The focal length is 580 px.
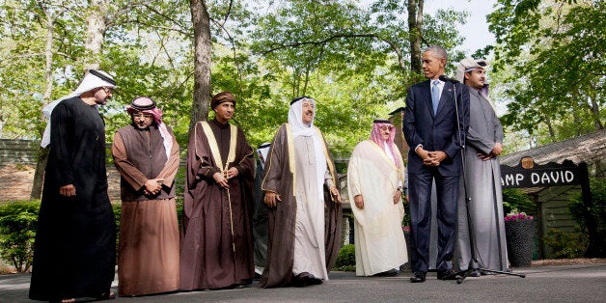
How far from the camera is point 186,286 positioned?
5984mm

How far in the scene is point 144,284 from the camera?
5719 mm

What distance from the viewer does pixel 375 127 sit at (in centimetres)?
841

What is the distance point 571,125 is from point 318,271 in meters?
34.3

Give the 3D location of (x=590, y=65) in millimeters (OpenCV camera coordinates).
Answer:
(7707, -2319, 15602)

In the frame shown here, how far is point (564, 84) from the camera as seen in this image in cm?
1636

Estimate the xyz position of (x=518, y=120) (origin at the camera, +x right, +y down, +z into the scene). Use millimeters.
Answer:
(6216, -904, 16750)

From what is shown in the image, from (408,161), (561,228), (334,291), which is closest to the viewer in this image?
(334,291)

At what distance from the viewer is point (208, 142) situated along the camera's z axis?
21.4 ft

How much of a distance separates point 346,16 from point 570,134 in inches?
952

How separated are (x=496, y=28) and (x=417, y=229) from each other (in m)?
11.9

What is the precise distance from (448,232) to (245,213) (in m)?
2.27

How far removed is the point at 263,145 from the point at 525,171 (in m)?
4.07

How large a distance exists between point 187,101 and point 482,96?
44.7ft

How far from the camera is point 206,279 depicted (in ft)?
20.0

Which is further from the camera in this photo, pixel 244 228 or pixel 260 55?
pixel 260 55

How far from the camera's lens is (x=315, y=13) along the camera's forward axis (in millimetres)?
17047

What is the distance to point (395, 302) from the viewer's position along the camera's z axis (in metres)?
3.88

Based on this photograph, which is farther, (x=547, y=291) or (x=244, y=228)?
(x=244, y=228)

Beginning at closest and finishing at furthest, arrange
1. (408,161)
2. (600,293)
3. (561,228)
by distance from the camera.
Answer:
(600,293), (408,161), (561,228)

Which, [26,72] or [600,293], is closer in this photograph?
[600,293]

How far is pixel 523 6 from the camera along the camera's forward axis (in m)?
13.2

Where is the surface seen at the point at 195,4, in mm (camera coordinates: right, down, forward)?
(-1844, -2522, 9961)
